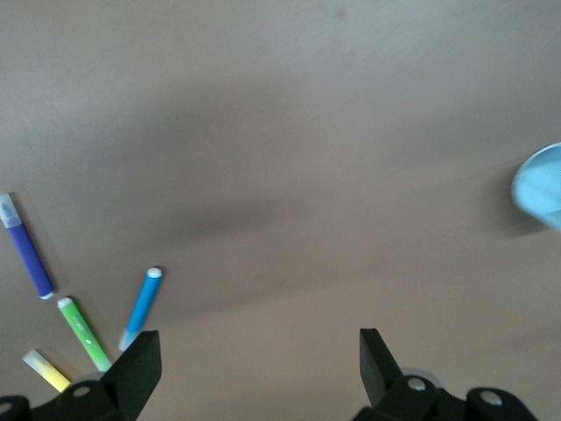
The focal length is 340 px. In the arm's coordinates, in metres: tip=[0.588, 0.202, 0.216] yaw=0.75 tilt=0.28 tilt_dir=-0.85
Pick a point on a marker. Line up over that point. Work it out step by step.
Marker: at (10, 218)
Where the gripper would land: (271, 186)
Error right in the picture ≈ -0.288 m
Error up in the picture ≈ -0.030 m
Picture right, in the arm's axes = (cos(yaw), sin(yaw)) = (cos(0.75), sin(0.75)) = (0.732, 0.682)
Picture up, in the arm's axes = (-sin(yaw), cos(yaw)) = (-0.682, 0.732)
Move = error right × picture right + error up × picture up = -0.288 × (0.732, 0.682) + (-0.030) × (-0.682, 0.732) = (-0.190, -0.218) m
Target = tip + move = (0.588, 0.202) + (-0.190, -0.218) = (0.398, -0.016) m
Length of the move = √((-0.190)² + (-0.218)²) = 0.289 m
Already lined up (within 0.02 m)? 0.289 ≥ 0.02, so no
